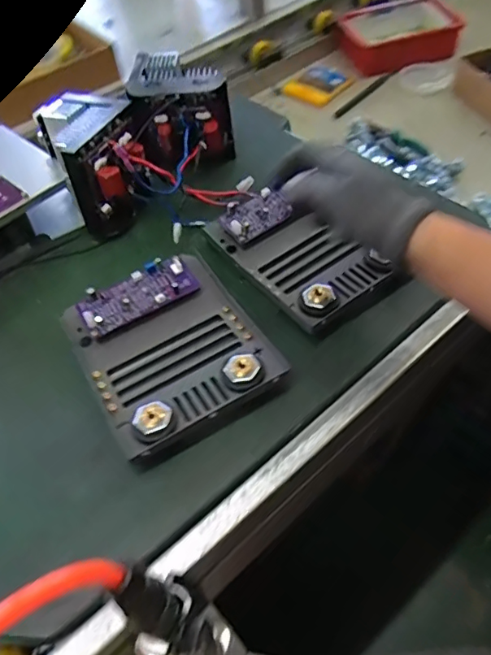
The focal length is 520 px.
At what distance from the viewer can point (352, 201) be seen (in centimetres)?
39.8

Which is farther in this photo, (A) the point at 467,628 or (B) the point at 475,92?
(A) the point at 467,628

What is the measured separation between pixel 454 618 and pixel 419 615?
0.209 feet

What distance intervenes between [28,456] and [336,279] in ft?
1.061

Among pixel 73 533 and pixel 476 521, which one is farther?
pixel 476 521

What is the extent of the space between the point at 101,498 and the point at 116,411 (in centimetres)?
7.1

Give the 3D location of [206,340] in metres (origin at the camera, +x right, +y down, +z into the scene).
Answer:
(-0.037, 0.012, 0.493)

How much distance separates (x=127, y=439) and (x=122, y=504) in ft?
0.166

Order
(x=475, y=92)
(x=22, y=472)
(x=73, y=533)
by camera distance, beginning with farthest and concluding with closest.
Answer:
(x=475, y=92) > (x=22, y=472) > (x=73, y=533)

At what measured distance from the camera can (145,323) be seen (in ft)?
1.668

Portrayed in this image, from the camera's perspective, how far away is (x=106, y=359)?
0.483 metres

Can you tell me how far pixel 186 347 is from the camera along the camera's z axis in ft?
1.612

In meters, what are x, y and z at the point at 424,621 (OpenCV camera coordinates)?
(0.343, 0.562, 1.000)

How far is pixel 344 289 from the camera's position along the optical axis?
505 mm

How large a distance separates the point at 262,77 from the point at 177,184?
0.527 m

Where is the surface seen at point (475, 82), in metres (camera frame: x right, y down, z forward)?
(0.354, -0.378, 0.807)

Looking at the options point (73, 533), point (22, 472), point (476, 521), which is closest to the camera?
point (73, 533)

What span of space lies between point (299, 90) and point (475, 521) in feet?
3.016

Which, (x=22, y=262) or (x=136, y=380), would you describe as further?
(x=22, y=262)

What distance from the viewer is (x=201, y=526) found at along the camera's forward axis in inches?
15.56

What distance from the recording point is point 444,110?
2.814 ft

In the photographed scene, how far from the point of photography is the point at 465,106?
2.763ft

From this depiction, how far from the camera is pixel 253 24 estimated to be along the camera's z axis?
3.115ft
